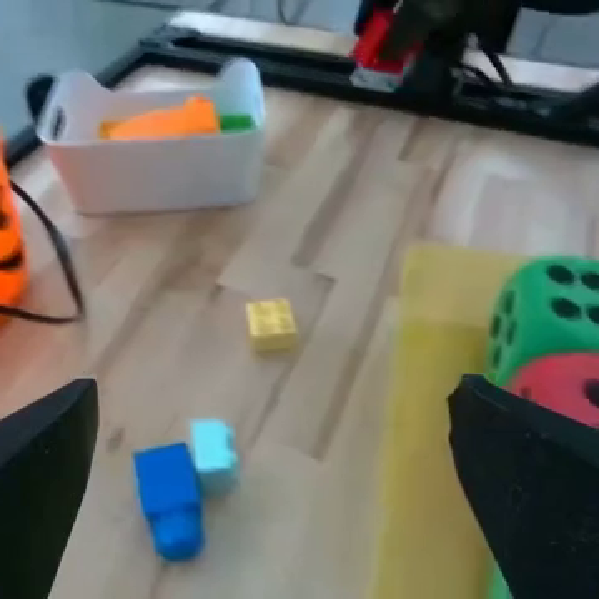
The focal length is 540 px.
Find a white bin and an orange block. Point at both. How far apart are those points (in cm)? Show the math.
White bin: pixel (185, 173), depth ≈ 47.9 cm
Orange block: pixel (192, 118), depth ≈ 48.7 cm
Offset across the image ≈ 5.2 cm
Depth offset = 48.7 − 47.9 = 0.8 cm
Straight-line distance = √(offset across the image² + depth offset²) = √(5.2² + 0.8²) = 5.3 cm
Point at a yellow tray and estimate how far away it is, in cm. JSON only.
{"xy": [433, 566], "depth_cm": 29.2}
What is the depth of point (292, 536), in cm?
30.9
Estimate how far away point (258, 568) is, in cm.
29.9
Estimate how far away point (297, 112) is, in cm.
62.1
